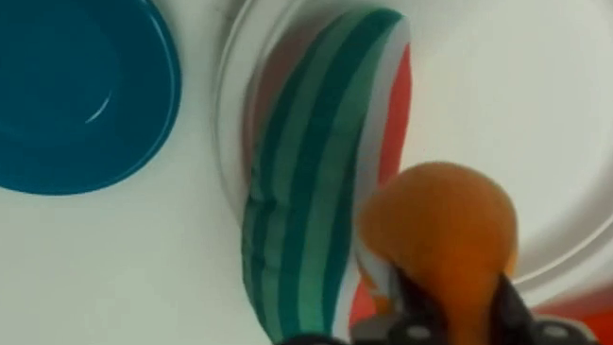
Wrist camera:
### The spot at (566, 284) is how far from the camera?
Around 29.7 centimetres

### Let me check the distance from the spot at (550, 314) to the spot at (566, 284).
Around 2.4 centimetres

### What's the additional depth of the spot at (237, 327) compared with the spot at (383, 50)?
Around 10.5 centimetres

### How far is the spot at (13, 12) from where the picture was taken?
Around 23.4 centimetres

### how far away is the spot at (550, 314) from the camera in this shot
Around 31.4 centimetres

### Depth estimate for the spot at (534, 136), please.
Around 27.0 centimetres

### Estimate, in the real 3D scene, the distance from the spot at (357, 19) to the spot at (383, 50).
Around 2.1 centimetres

